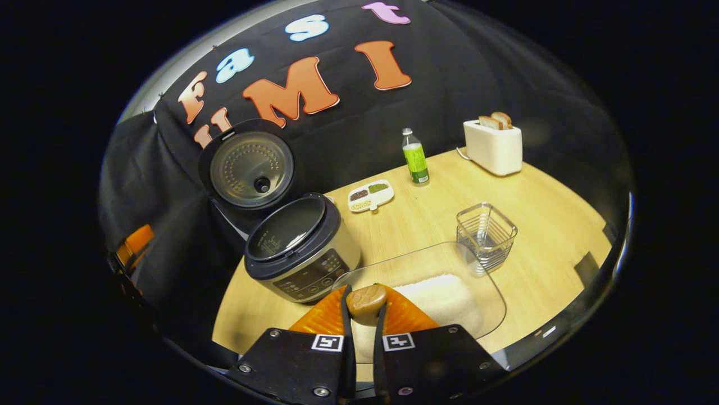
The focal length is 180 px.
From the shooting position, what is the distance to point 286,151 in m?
0.385

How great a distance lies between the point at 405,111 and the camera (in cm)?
65.2

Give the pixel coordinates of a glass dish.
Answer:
(495,293)

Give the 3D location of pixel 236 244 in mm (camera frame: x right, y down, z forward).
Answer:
(-810, 279, 947)

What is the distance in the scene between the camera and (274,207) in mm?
439

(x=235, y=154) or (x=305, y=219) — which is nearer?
(x=235, y=154)

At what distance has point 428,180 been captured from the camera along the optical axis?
1.886 ft

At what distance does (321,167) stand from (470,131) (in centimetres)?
64.0

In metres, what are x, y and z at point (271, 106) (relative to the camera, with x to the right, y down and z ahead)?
(-0.380, -0.488, 0.581)

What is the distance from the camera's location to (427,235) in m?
0.381

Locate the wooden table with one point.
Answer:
[539,197]

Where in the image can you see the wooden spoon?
(366, 300)

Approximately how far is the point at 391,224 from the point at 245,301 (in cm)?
49.7

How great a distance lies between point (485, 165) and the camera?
484mm

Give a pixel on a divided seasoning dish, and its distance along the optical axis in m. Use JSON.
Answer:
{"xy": [371, 195], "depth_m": 0.615}

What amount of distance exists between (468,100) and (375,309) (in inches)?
37.72

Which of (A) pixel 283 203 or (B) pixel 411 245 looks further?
(A) pixel 283 203

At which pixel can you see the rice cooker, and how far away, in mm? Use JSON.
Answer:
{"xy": [300, 256], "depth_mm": 250}

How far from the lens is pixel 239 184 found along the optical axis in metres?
0.366

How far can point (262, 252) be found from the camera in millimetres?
347

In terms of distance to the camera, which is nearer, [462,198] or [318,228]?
[318,228]

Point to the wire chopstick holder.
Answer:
(486, 230)

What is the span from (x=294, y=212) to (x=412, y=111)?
0.659 meters
